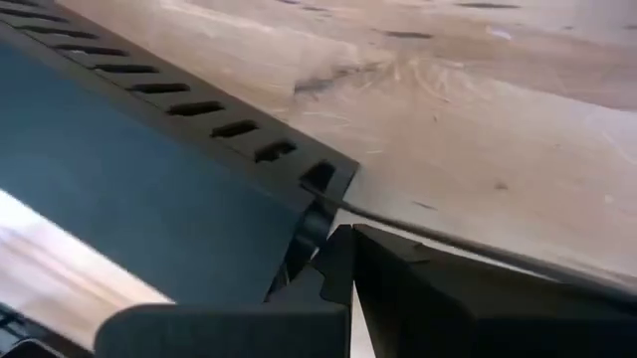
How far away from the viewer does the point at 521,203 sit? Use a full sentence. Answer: The distance between the lens and the point at 521,203 is 104 millimetres.
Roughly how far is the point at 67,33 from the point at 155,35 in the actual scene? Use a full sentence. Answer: A string stretched from the point at 67,33 to the point at 155,35 would measure 29 millimetres.
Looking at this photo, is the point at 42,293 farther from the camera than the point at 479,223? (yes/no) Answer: Yes.
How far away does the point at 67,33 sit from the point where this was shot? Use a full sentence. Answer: The camera depth at the point at 67,33 is 114 millimetres.
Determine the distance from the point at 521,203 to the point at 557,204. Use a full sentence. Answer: The straight-line distance between the point at 521,203 and the point at 557,204 is 10 millimetres.
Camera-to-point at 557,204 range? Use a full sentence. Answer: The point at 557,204 is at a depth of 101 millimetres.
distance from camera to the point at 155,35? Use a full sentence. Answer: The point at 155,35 sits 126 millimetres from the camera.
